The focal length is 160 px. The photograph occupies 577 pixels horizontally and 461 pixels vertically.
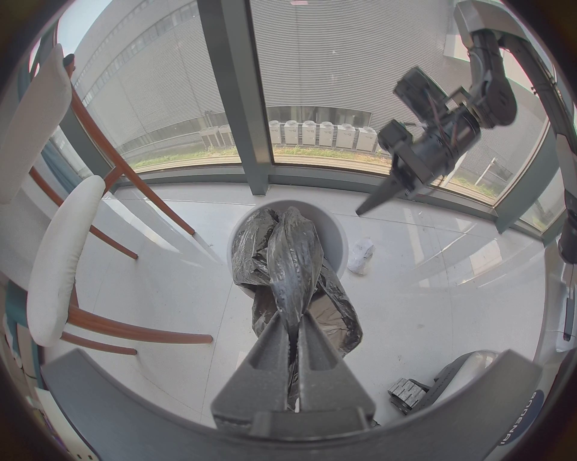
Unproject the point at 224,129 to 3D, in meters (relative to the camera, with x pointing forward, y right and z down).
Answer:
(0.595, -0.291, -0.463)

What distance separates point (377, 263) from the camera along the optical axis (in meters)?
0.491

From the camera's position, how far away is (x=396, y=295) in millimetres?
426

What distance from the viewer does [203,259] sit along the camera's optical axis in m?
0.538

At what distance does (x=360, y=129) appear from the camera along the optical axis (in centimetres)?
51.7

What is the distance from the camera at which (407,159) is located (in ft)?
0.441

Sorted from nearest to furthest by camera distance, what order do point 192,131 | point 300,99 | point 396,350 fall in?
1. point 396,350
2. point 300,99
3. point 192,131

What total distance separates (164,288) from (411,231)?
3.326 ft

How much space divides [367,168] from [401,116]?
0.275 metres

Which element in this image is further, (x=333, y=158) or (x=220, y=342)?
(x=333, y=158)

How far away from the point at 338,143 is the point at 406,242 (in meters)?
0.489

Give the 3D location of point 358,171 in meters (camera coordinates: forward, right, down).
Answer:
(0.654, 0.317, -0.278)

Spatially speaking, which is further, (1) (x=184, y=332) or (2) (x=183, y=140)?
(2) (x=183, y=140)

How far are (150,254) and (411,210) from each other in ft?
3.948

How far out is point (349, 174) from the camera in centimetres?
64.4

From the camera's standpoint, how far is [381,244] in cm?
52.4

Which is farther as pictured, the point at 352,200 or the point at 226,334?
the point at 352,200

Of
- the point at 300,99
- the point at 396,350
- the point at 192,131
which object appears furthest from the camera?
the point at 192,131

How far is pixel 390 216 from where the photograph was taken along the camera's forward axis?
584mm

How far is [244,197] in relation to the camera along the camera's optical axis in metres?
0.686

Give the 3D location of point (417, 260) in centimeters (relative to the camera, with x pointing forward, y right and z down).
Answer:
(47.7, 48.0, 10.8)

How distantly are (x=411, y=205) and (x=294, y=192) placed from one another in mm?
557

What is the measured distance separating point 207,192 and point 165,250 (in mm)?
350
